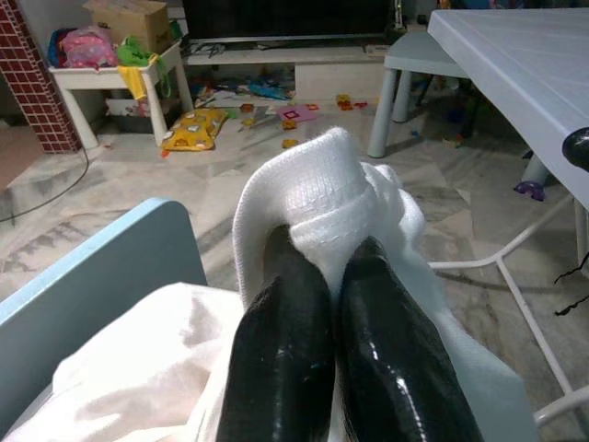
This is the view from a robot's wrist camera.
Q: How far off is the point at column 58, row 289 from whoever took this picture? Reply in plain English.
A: Maybe 30.3 cm.
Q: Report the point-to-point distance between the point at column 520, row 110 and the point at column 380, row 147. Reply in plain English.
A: approx 108.9 cm
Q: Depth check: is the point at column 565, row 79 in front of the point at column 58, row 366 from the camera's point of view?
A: No
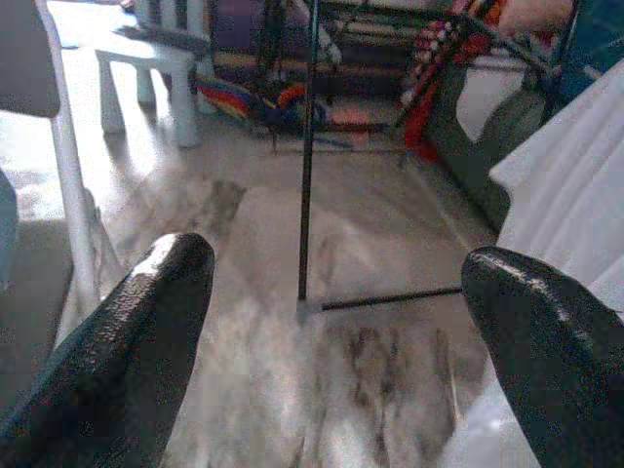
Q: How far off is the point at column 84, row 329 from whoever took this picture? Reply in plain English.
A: Maybe 6.3 cm.
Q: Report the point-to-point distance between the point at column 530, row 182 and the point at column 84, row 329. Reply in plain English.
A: approx 48.8 cm
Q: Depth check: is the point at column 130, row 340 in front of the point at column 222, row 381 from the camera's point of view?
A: Yes
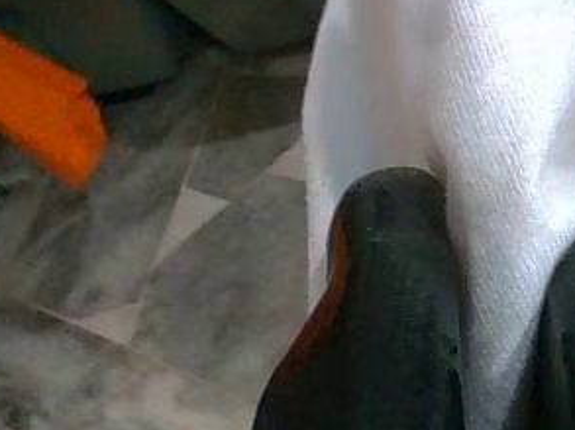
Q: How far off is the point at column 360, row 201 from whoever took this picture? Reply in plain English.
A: Maybe 7.6 cm.
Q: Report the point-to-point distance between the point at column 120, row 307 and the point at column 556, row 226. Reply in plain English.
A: approx 111.0 cm
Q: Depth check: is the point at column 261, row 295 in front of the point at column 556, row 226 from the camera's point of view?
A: No
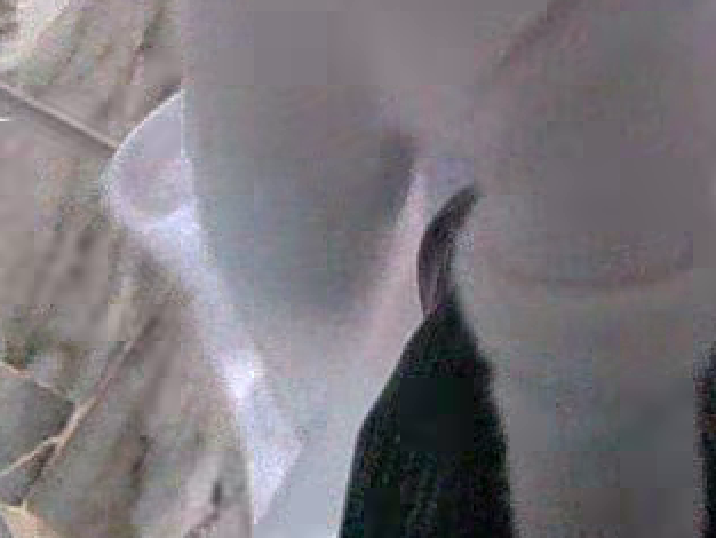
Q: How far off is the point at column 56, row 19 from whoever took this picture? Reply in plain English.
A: Maybe 100.2 cm.
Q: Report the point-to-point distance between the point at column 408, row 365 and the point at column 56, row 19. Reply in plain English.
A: approx 102.2 cm
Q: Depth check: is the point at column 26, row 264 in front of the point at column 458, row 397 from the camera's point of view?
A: No
